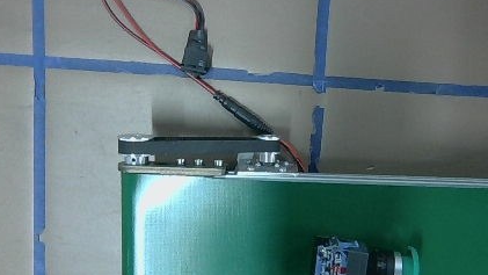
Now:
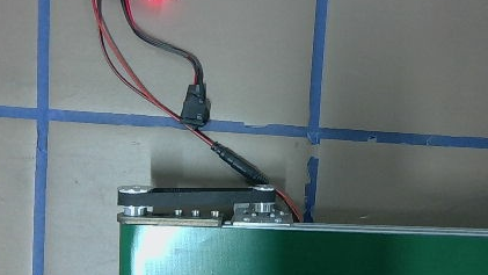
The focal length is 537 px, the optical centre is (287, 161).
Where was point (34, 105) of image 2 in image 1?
[30, 51]
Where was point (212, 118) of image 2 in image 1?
[214, 66]
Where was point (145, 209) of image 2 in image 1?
[147, 158]
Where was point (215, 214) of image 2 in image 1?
[218, 163]
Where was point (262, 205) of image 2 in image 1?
[266, 155]
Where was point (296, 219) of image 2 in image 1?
[301, 170]
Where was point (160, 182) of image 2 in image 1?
[161, 131]
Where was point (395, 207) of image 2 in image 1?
[403, 158]
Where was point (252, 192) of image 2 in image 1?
[256, 141]
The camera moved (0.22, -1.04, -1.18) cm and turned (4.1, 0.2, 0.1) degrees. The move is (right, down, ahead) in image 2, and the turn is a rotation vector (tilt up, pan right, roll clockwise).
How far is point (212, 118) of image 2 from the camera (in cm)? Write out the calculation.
In image 1: (214, 66)
Lens distortion: small
Corrected for the turn = (214, 66) rotated by (-4.1, -0.2, -0.1) degrees = (213, 105)
Shift in y = 105 - 118 = -13 px
Pixels from centre = 105 - 161 = -56 px
Depth = (focal length · move down - pixels from centre · move ahead) / shift = (537 · (-1.04) - (-56) · (-1.18)) / (-13) = (-558.48 - 66.08) / (-13) = -624.56 / (-13) = 48.0 cm
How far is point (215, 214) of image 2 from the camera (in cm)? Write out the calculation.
In image 1: (218, 163)
Lens distortion: small
Corrected for the turn = (218, 163) rotated by (-4.1, -0.2, -0.1) degrees = (216, 202)
Shift in y = 202 - 214 = -12 px
Pixels from centre = 202 - 161 = 41 px
Depth = (focal length · move down - pixels from centre · move ahead) / shift = (537 · (-1.04) - 41 · (-1.18)) / (-12) = (-558.48 - (-48.38)) / (-12) = -510.1 / (-12) = 42.5 cm
